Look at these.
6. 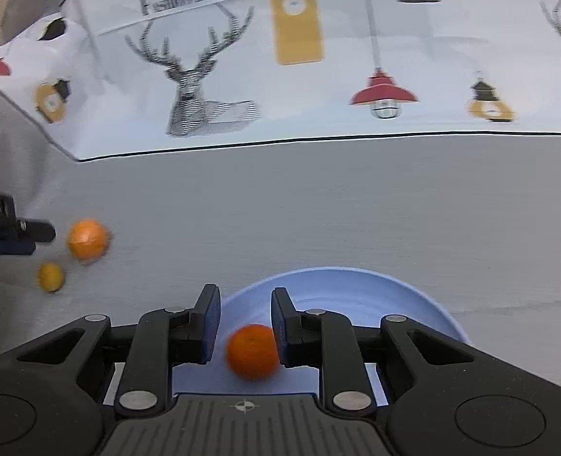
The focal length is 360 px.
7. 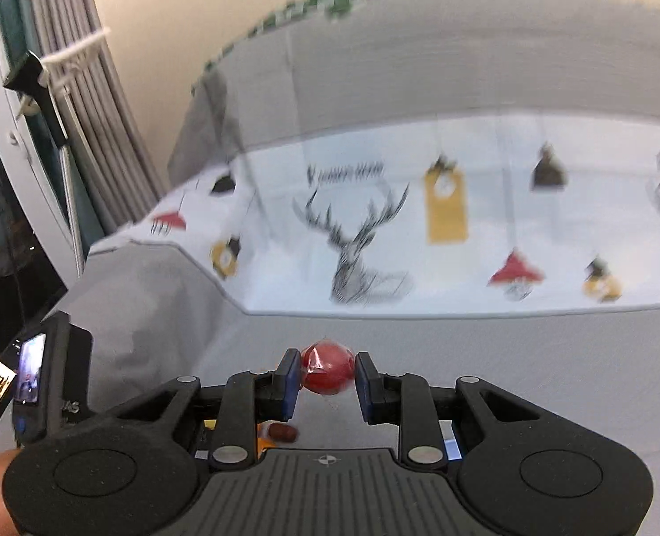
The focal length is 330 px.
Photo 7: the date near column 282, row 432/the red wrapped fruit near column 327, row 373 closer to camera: the red wrapped fruit
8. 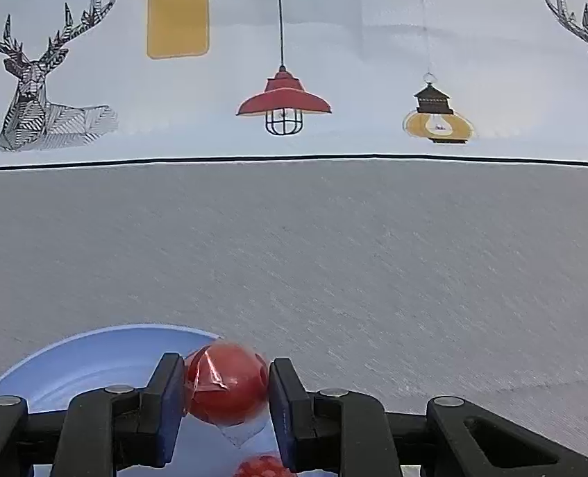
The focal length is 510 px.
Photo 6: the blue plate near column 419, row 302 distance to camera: 22.6 centimetres
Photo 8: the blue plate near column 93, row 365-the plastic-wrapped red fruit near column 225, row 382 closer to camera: the plastic-wrapped red fruit
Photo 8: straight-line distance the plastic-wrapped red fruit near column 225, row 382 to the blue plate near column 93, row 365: 15.4 centimetres
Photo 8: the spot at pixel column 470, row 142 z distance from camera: 42.8 centimetres
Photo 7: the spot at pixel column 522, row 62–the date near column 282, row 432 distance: 59.7 centimetres
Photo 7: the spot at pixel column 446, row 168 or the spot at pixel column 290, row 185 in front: the spot at pixel column 446, row 168
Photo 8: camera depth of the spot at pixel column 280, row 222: 36.2 centimetres
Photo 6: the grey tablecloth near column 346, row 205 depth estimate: 32.2 centimetres
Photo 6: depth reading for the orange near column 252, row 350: 21.9 centimetres
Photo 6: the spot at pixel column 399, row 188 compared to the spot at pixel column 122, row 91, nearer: the spot at pixel column 399, row 188
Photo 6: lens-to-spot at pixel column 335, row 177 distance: 34.7 centimetres
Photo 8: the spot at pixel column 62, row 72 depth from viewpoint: 46.5 centimetres
